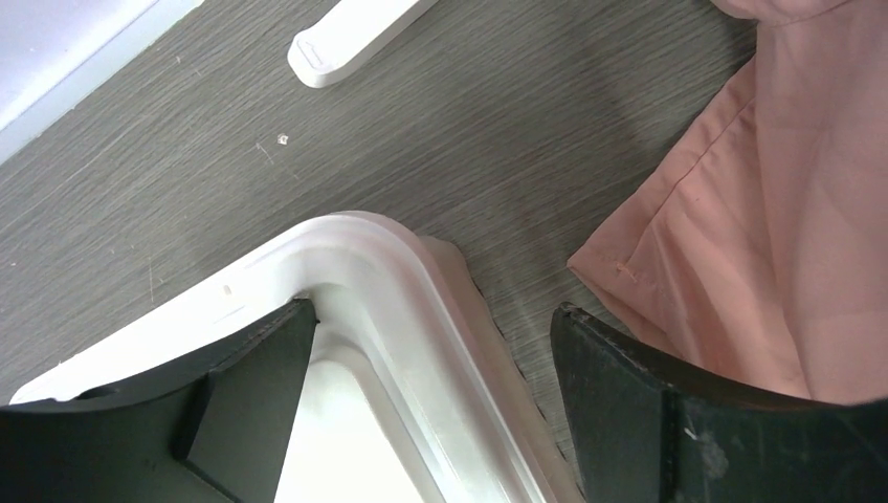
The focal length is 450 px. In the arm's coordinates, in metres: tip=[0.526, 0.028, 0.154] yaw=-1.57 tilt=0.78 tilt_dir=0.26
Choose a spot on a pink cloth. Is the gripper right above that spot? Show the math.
Pink cloth: pixel (735, 261)
Spot straight below the gripper: (429, 312)
Gap right in the image ≈ 0.133 m
Gap up in the image ≈ 0.005 m
Image right, in the arm's axes = (cos(yaw), sin(yaw)) = (cos(-1.57), sin(-1.57)) = (0.001, -1.000)
Image up, in the arm's axes = (-sin(yaw), cos(yaw)) = (1.000, 0.001)
Move = gap right · image right + gap up · image up = 0.133 · (0.001, -1.000) + 0.005 · (1.000, 0.001) = (0.005, -0.133) m
Goal = tip + move = (0.526, 0.028) + (0.005, -0.133) = (0.531, -0.105) m
Distance to move = √(0.005² + (-0.133)²) = 0.133 m
Lined up (within 0.02 m)? 0.133 ≥ 0.02, so no
